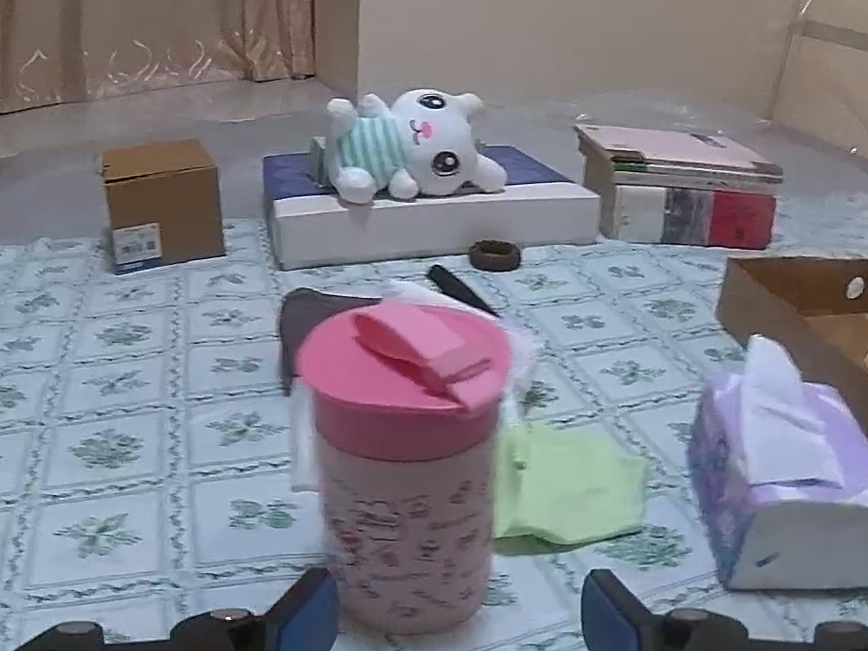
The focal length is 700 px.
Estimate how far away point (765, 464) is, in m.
0.341
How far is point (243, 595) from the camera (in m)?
0.338
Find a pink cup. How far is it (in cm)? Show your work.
Location: (405, 466)
Edges: (311, 457), (494, 477)
Apparent size = √((494 − 311)² + (477 − 457)²) = 184 px
Real size ≈ 8.0 cm
Depth = focal length × real size / apparent size = 700 × 8.0 / 184 = 30.4 cm
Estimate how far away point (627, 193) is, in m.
0.778
